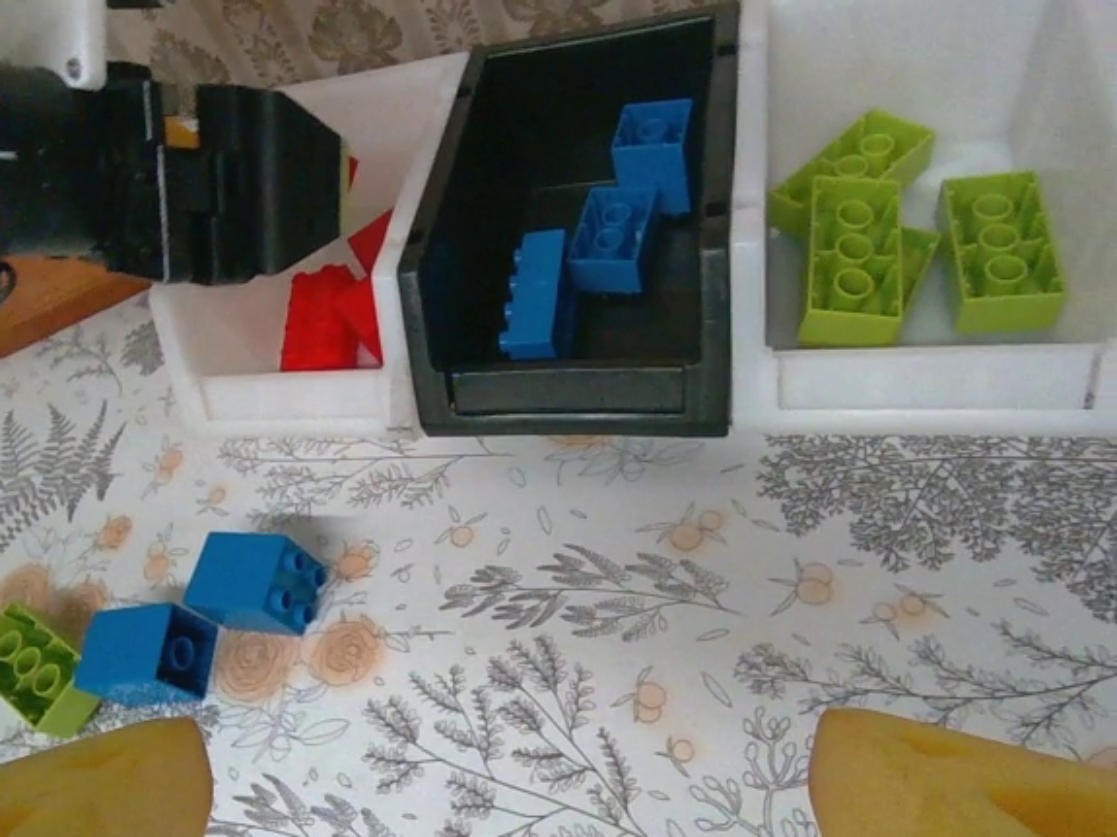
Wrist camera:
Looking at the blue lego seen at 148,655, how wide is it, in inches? About 2.0 in across.
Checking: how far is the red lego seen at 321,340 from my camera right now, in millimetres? Approximately 360 mm.
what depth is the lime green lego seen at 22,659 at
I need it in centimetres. I'd say 32.2 cm.
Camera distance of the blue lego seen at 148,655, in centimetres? It's 29.0 cm away.
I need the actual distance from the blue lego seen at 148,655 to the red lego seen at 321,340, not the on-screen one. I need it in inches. approx 6.2 in
